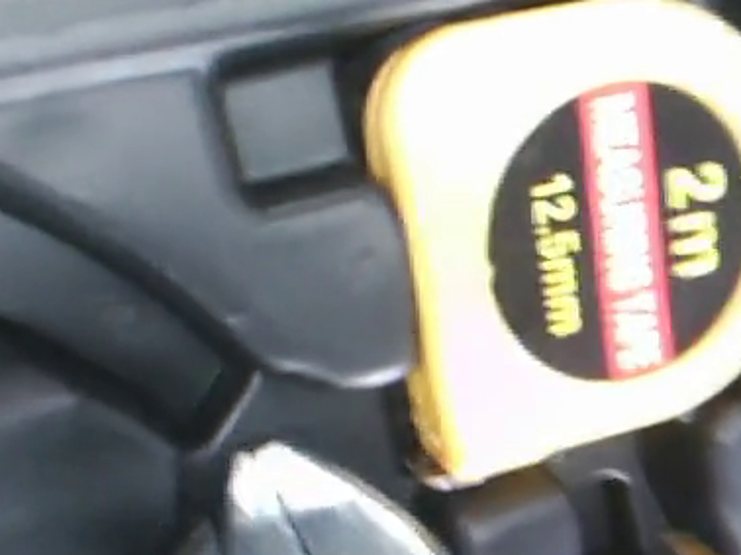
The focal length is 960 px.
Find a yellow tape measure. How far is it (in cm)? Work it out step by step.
Position in the image: (596, 220)
Endpoints: (560, 6), (632, 429)
Apparent size = √((632 − 560)² + (429 − 6)²) = 429 px
Physical size ≈ 6.2 cm
Depth = focal length × physical size / apparent size = 960 × 6.2 / 429 = 13.9 cm
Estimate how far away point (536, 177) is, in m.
0.132
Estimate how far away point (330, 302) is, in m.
0.130
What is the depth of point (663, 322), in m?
0.144
